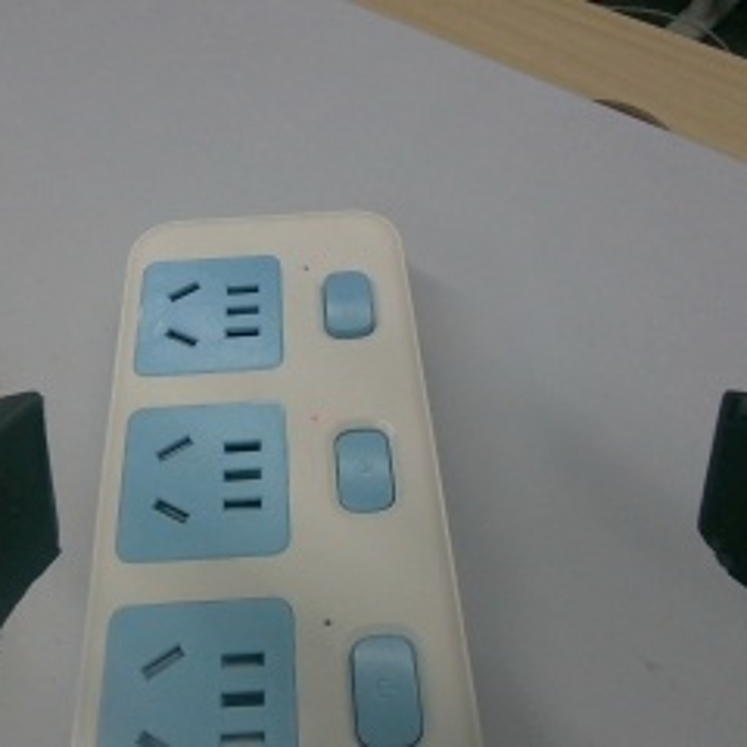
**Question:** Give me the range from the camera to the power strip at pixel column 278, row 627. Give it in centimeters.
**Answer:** 12.3 centimeters

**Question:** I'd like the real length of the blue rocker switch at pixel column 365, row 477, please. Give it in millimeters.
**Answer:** 17 millimeters

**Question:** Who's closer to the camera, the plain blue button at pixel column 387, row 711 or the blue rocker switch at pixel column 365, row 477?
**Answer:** the plain blue button

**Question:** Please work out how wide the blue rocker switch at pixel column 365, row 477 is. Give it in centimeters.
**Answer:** 1.1 centimeters

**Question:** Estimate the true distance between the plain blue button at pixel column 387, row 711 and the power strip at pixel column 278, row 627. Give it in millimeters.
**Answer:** 24 millimeters

